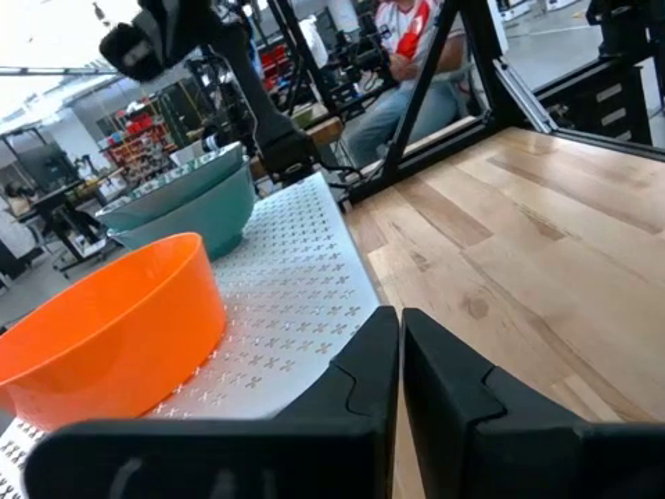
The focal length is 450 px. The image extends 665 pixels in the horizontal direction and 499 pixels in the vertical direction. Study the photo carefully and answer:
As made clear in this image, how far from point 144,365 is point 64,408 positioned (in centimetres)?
3.4

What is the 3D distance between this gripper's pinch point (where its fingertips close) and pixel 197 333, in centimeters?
14.1

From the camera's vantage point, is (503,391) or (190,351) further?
(190,351)

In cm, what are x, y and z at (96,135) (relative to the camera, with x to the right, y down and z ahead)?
(-250.5, -121.8, 494.9)

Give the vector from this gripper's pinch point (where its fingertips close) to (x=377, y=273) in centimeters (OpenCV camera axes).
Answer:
(3.5, 0.8, 41.0)

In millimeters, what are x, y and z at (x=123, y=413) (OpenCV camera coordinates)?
(-92, 73, 204)

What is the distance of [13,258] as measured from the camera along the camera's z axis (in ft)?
15.514

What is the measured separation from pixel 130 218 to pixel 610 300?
0.345 meters

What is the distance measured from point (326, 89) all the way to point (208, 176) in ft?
5.560

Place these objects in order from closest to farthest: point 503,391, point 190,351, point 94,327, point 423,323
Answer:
point 503,391
point 423,323
point 190,351
point 94,327

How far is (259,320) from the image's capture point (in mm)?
231

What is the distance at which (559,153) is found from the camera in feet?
1.867

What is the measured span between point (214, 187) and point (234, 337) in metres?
0.138

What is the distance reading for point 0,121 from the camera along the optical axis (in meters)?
4.640

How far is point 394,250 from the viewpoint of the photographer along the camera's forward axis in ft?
1.804

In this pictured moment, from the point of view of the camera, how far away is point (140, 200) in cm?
30.9

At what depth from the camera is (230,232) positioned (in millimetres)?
353

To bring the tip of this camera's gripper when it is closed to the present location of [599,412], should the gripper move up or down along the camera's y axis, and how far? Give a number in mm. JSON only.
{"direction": "down", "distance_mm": 74}

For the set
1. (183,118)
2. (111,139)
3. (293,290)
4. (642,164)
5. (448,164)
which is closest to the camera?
(293,290)

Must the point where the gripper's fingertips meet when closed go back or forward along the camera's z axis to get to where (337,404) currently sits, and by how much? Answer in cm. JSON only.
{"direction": "back", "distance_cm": 4.7}

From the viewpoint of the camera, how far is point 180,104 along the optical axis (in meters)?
3.304

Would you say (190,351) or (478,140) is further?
(478,140)

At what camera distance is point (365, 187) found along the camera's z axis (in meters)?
0.758

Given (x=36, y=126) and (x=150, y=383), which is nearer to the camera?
(x=150, y=383)

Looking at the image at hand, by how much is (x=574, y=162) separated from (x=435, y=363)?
0.545m

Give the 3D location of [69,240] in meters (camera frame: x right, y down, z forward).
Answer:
(-2.703, -0.093, 4.812)

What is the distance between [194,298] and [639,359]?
0.861ft
